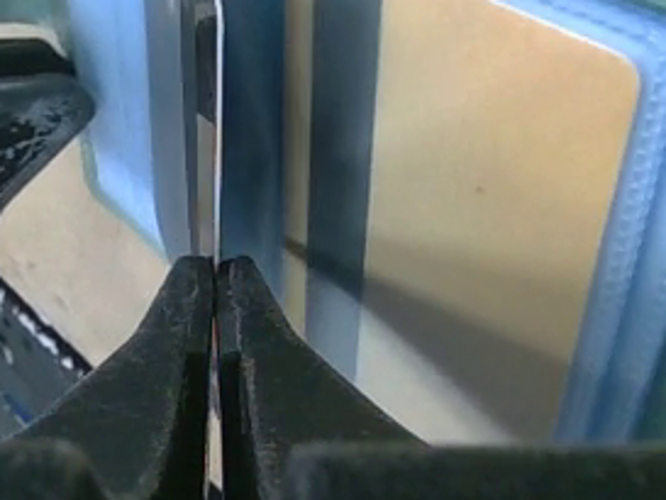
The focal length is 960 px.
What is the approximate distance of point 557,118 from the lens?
0.363 feet

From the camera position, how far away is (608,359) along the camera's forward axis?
0.121 m

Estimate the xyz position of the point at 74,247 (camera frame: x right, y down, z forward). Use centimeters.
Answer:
(-7.4, -0.1, 27.0)

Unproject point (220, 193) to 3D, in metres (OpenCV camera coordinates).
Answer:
(-0.018, -0.009, 0.152)

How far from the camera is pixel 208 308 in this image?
120mm

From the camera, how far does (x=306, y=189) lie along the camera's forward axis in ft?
0.507

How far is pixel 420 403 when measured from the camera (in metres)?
0.157

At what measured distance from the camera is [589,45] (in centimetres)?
10.3

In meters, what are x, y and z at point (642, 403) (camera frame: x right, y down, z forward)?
(0.037, 0.018, 0.121)

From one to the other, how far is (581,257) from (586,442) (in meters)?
0.027

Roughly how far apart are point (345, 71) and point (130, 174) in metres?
0.081

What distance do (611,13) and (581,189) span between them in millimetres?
21

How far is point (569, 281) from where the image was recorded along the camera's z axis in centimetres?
12.0

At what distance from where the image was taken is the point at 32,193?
0.280 metres

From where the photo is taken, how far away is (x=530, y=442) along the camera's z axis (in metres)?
0.140

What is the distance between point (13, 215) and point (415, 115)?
0.686ft

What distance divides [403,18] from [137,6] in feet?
0.206
